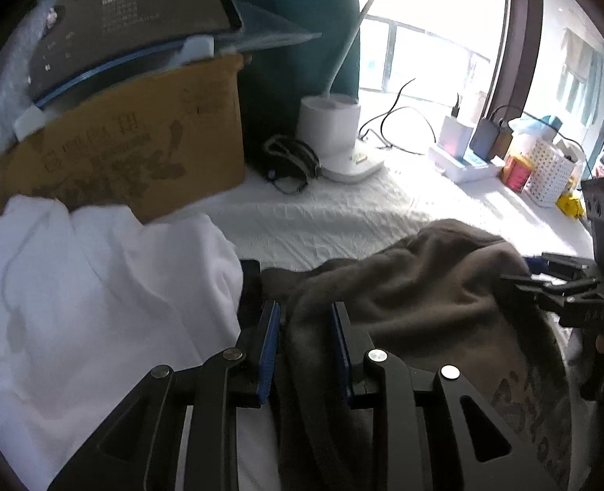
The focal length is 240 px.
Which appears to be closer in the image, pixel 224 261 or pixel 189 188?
pixel 224 261

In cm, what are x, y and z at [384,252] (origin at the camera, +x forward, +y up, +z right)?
(16.1, -0.5, 5.8)

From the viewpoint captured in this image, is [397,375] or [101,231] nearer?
[397,375]

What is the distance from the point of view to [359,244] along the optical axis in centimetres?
18.9

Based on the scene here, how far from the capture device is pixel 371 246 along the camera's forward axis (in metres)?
0.189

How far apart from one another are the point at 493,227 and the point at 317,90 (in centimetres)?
26.6

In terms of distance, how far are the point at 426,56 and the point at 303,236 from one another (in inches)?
83.95

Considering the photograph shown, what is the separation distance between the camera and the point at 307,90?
235 millimetres

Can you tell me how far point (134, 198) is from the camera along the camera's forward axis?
0.520 feet

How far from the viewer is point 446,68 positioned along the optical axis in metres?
1.348

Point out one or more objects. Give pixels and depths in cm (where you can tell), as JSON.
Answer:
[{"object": "white basket", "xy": [549, 173]}, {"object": "cardboard box", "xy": [130, 146], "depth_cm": 13.0}, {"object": "crumpled white garment", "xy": [90, 287]}, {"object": "tablet", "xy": [121, 32]}, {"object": "dark grey-brown fleece garment", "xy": [423, 287], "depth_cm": 13.7}]

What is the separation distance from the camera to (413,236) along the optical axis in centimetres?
17.2

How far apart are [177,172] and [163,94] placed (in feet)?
0.223

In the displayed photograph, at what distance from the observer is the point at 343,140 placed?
25.8 centimetres

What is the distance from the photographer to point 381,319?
12.2 cm

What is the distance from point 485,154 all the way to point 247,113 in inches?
14.34

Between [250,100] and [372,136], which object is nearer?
[250,100]

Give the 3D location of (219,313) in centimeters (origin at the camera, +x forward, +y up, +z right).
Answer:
(10.8, -3.3, -4.0)
